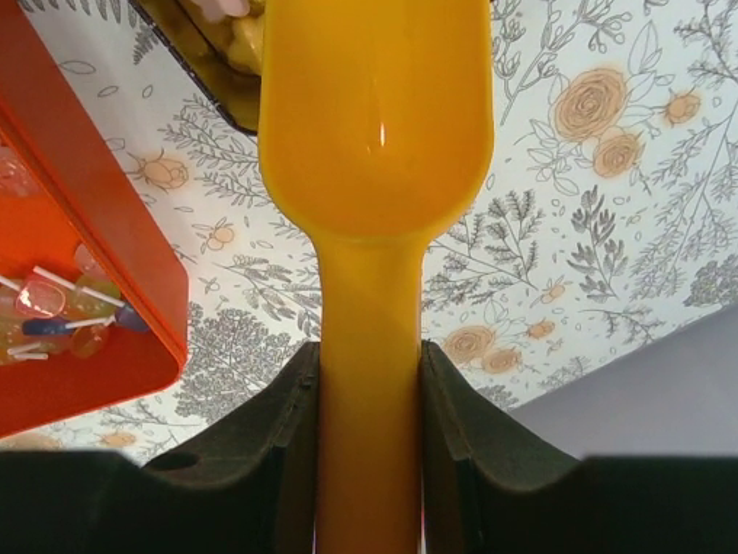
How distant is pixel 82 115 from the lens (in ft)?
0.757

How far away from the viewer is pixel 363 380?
11.8 centimetres

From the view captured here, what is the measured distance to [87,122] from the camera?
0.233 meters

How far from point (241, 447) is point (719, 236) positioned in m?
0.393

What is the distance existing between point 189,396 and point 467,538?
34.5cm

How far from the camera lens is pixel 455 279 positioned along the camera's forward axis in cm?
35.2

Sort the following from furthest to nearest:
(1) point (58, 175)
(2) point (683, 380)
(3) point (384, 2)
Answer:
(2) point (683, 380)
(1) point (58, 175)
(3) point (384, 2)

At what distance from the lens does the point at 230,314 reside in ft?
1.092

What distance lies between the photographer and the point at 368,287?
0.385 feet

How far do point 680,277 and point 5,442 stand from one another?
1.544 feet

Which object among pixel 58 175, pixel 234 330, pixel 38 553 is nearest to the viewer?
pixel 38 553

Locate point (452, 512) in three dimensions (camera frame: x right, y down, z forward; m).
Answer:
(0.011, 0.030, 0.072)

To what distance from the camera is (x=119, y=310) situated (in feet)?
0.958

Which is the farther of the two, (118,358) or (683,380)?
(683,380)

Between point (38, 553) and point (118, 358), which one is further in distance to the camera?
point (118, 358)

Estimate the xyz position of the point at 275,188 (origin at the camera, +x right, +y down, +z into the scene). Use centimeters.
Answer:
(-1.9, -1.8, 11.6)

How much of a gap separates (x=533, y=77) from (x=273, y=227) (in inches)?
5.78

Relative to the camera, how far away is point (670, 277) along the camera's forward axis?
39.7 cm

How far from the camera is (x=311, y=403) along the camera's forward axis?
10.5 centimetres

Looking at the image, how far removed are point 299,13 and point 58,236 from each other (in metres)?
0.205

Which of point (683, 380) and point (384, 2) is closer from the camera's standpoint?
point (384, 2)

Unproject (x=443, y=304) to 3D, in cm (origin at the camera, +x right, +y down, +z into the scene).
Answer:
(4.8, 1.8, 36.6)

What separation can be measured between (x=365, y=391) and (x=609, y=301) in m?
0.331
